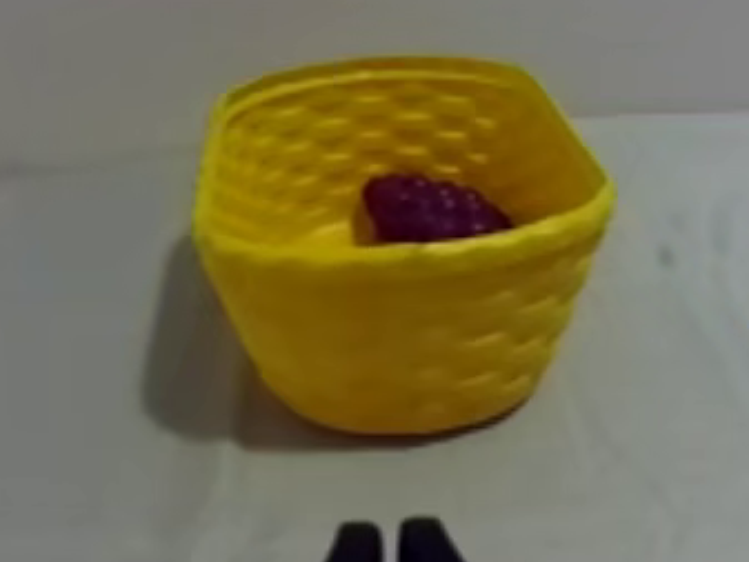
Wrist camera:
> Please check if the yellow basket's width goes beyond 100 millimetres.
Yes
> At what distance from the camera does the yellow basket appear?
Approx. 355 millimetres
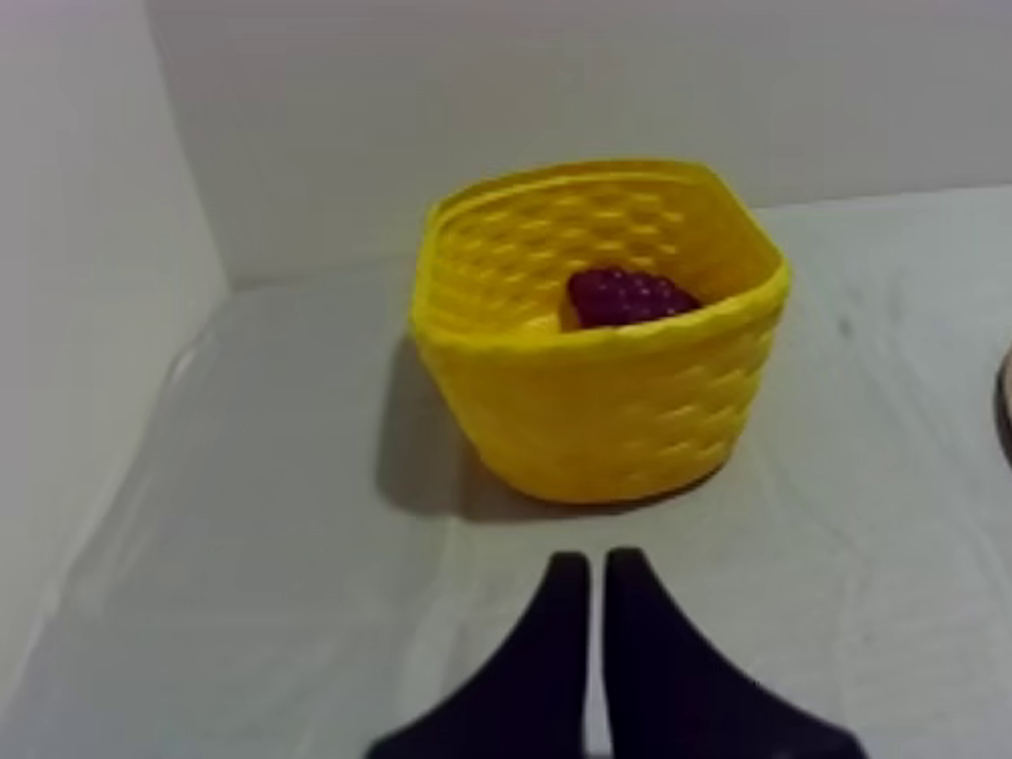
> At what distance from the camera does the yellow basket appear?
Approx. 357 millimetres
